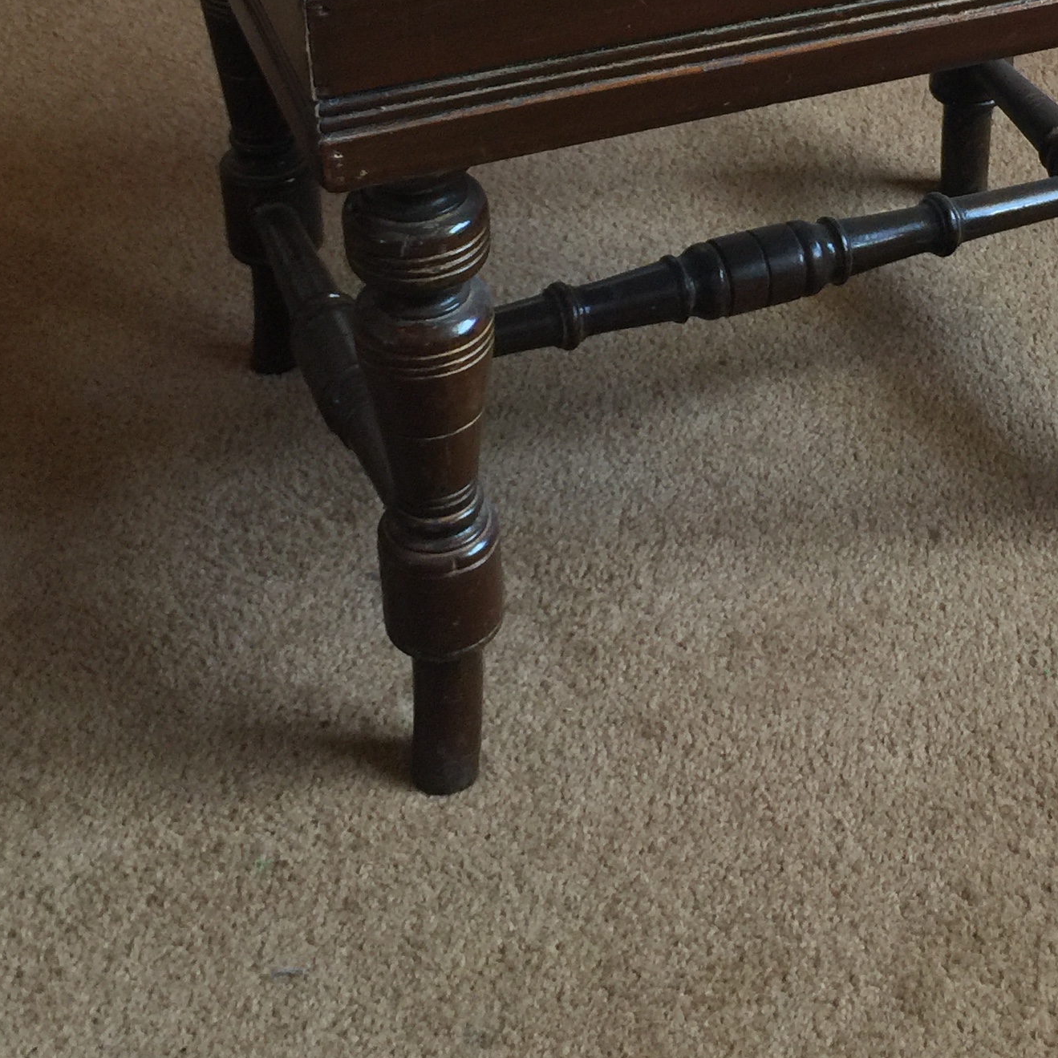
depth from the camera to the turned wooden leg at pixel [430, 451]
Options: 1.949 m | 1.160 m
1.160 m

